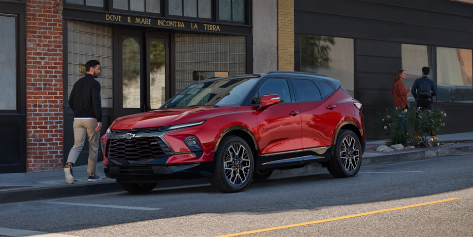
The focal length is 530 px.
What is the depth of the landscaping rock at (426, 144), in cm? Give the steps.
Edges: (419, 145), (432, 145)
Actual span: about 34.9 cm
Apparent span = 432 - 419 = 13 px
Depth = focal length * actual span / apparent span = 530 * 34.9 / 13 = 1422.8 cm
